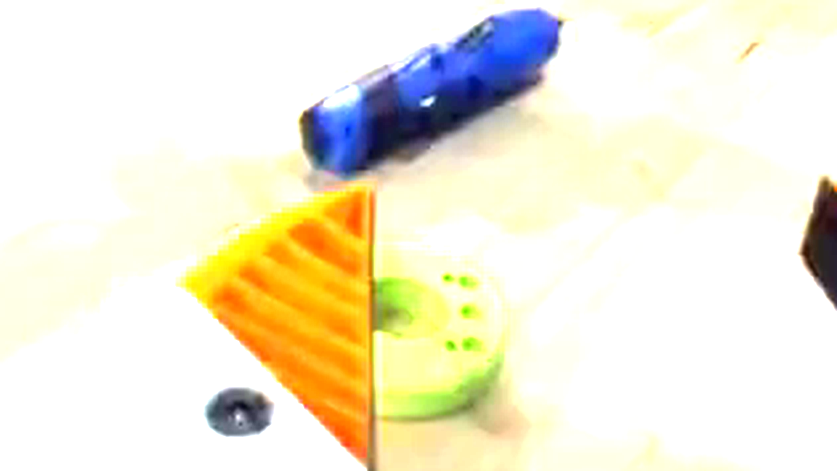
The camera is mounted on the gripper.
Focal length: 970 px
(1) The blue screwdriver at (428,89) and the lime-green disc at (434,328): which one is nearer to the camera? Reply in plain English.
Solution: That's the lime-green disc.
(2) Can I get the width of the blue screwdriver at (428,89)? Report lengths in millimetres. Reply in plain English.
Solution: Around 50 mm across.
